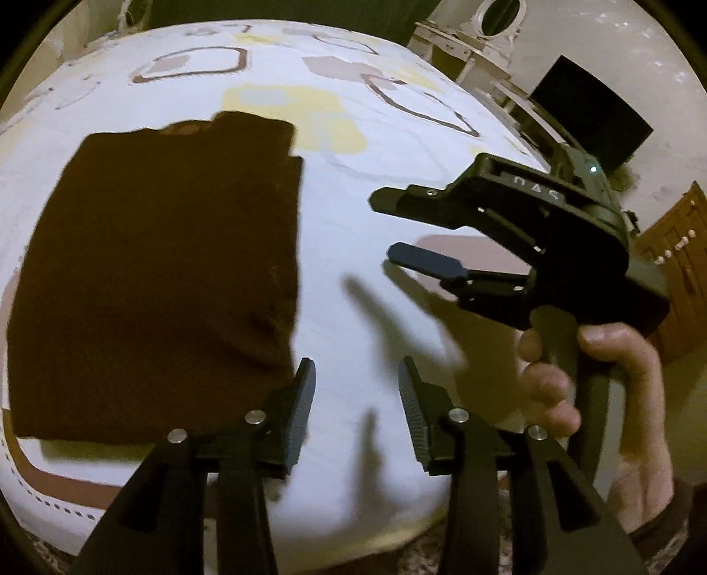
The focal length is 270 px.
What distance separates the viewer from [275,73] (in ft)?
1.117

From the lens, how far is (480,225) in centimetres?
11.4

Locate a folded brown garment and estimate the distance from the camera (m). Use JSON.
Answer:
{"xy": [155, 274], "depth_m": 0.126}

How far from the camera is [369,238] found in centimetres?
21.4

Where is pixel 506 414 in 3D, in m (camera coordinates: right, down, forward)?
(0.121, 0.097, 0.178)

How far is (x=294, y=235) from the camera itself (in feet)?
0.606

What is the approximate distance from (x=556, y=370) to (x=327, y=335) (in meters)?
0.129

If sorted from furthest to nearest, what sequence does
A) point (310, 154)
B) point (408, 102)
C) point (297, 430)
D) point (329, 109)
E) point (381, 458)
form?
point (408, 102) → point (329, 109) → point (310, 154) → point (381, 458) → point (297, 430)

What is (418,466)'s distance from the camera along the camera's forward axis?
14.1 cm

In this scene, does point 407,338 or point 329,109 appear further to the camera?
point 329,109

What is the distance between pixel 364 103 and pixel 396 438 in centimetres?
44.4

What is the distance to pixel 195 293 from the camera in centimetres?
13.1

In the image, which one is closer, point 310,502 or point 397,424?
point 310,502

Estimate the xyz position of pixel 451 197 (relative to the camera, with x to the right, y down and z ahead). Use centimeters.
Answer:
(4.4, -4.4, 11.3)

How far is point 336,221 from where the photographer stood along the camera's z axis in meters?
0.211

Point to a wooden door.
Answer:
[681,265]

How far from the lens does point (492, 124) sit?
58.2 cm

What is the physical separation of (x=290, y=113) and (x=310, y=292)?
253mm

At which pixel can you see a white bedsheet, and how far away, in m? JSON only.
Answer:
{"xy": [354, 212], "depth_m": 0.223}

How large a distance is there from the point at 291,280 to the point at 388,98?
1.407 feet
